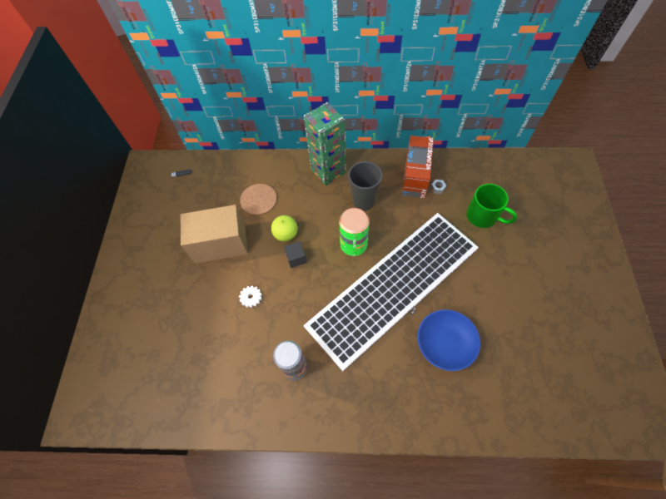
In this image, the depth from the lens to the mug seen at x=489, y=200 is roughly 41.2 inches.
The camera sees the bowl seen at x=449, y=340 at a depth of 35.8 inches.
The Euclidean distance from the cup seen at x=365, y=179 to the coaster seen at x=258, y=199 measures 11.1 inches.
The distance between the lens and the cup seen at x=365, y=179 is 41.2 inches.
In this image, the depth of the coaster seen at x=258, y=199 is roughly 43.0 inches.
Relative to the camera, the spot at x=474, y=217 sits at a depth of 40.0 inches.
